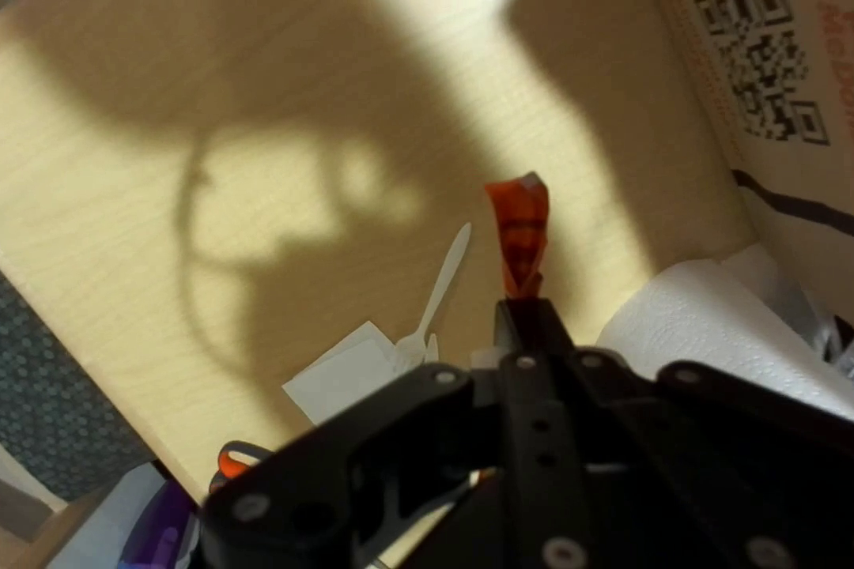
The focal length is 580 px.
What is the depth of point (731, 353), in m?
0.342
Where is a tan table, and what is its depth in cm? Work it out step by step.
Pixel: (256, 190)
Edges: (16, 286), (666, 29)
Apparent size = √((666 - 16)² + (286 - 29)²) = 699 px
Actual size ≈ 51.3 cm
Depth = focal length · actual size / apparent size = 580 · 51.3 / 699 = 42.6 cm
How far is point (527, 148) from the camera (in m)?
0.400
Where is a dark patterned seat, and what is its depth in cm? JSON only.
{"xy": [18, 355], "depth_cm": 83.4}
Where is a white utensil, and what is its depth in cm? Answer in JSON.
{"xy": [446, 278], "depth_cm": 44.0}
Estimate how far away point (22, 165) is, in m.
0.423
